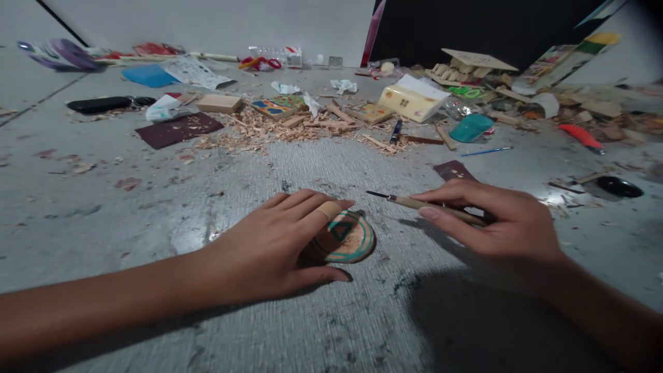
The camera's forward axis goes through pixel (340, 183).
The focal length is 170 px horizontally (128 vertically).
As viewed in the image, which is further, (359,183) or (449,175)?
(449,175)

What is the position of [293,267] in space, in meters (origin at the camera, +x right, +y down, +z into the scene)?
(-0.041, 0.098, 0.147)

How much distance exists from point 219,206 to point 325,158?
0.610 ft

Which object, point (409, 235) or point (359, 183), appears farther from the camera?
point (359, 183)

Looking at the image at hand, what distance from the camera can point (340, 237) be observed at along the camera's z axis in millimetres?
197

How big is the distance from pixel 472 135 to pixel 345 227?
15.63 inches

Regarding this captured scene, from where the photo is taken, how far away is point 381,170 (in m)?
0.301

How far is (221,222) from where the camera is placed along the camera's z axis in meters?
0.209

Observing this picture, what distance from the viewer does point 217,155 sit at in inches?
10.93

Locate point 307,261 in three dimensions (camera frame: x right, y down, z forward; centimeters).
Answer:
(-3.7, 11.8, 19.2)

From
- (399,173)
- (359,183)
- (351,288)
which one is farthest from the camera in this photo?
(399,173)

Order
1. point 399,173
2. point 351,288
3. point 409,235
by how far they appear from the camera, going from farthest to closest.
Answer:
point 399,173 → point 409,235 → point 351,288

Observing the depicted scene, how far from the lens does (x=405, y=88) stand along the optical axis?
15.95 inches

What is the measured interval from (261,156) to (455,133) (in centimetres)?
43.7

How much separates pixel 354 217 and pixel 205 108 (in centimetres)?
41.3

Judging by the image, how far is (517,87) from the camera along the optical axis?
2.367 feet

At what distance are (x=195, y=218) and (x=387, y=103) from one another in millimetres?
498

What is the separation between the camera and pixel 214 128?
1.045 ft

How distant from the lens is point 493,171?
13.35 inches

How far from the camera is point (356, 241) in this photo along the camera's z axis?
7.85 inches

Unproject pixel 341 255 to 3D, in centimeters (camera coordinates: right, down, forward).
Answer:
(0.2, 10.3, 18.3)

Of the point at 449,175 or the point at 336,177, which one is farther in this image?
the point at 449,175

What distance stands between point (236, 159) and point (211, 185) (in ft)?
0.226
